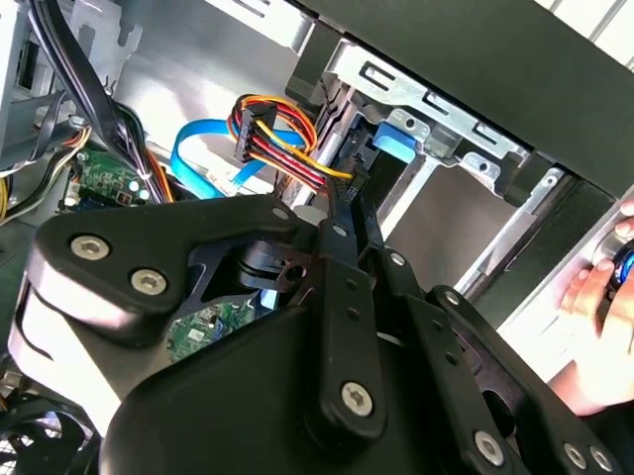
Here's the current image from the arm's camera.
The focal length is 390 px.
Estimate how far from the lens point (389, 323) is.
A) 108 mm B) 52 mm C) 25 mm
A
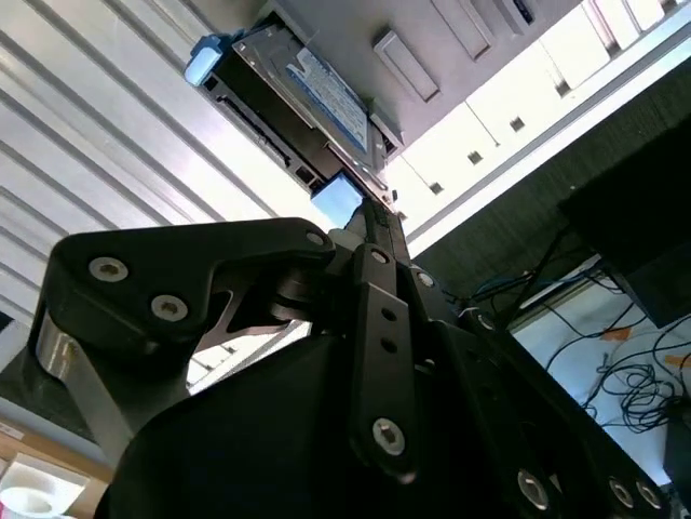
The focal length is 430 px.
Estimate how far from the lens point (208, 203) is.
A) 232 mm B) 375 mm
B
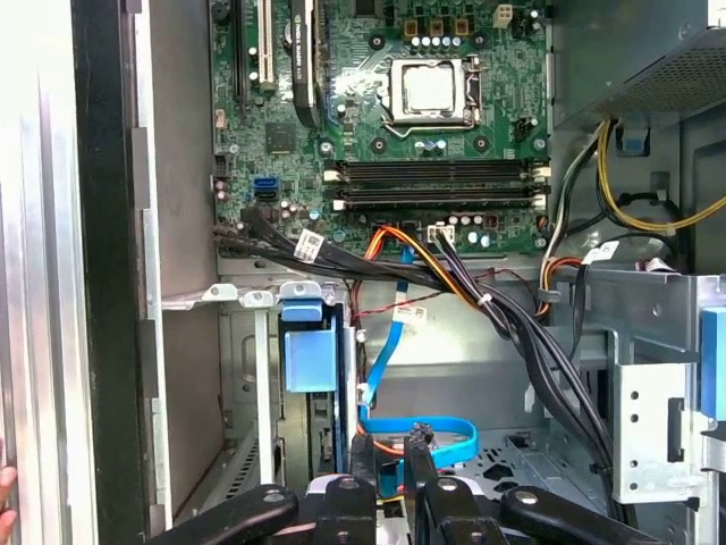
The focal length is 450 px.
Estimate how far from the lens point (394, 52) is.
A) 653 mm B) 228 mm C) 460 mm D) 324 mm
D
